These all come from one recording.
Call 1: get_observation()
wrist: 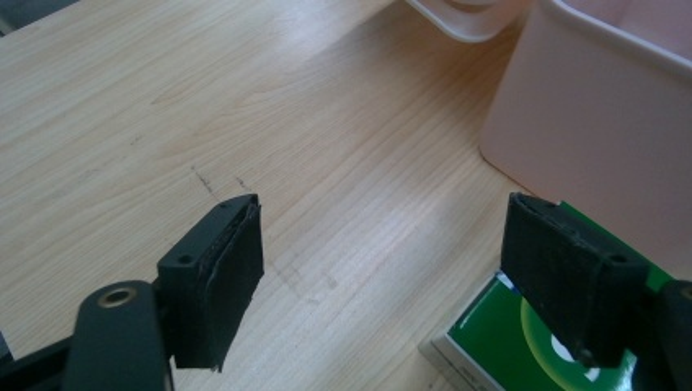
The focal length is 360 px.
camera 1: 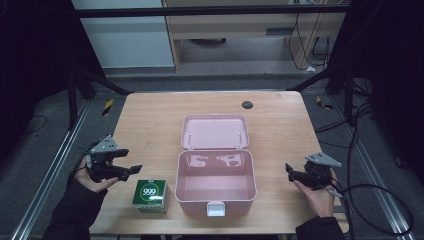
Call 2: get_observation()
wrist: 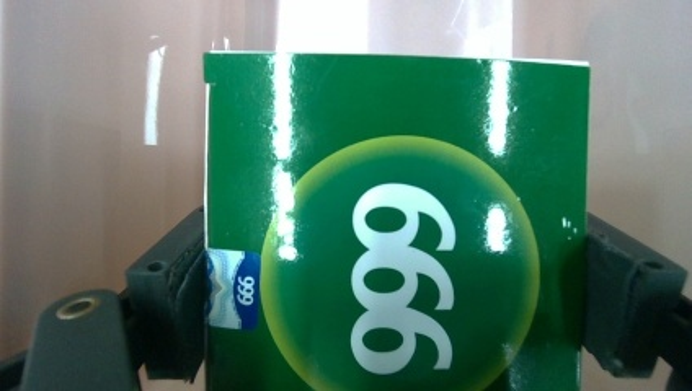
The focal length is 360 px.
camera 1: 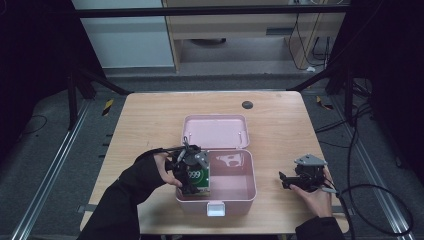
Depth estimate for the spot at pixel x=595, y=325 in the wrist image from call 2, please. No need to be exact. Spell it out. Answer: seventy-one millimetres
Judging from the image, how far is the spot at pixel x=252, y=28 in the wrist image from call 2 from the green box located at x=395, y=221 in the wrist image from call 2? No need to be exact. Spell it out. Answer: one hundred sixty-six millimetres
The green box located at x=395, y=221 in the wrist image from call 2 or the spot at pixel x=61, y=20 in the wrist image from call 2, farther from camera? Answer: the spot at pixel x=61, y=20 in the wrist image from call 2
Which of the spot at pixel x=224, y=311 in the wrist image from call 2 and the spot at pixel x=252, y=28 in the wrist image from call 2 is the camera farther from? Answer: the spot at pixel x=252, y=28 in the wrist image from call 2
